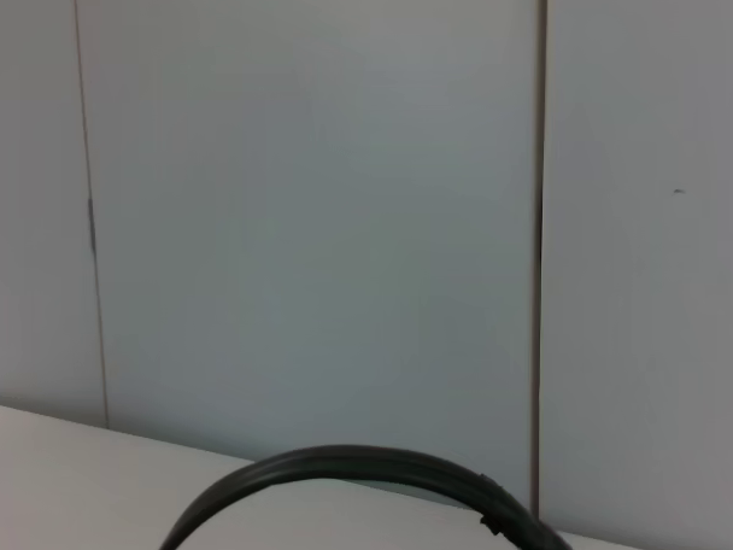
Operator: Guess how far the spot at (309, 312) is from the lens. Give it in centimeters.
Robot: That's 54.6cm.
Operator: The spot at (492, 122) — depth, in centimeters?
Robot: 45.4cm, roughly.
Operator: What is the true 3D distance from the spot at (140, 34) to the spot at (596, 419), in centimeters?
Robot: It's about 44.3cm.
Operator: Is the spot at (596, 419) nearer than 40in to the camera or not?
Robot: Yes.
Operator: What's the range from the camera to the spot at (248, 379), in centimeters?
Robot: The spot at (248, 379) sits about 58.5cm away.
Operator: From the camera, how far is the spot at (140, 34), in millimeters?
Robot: That's 581mm.
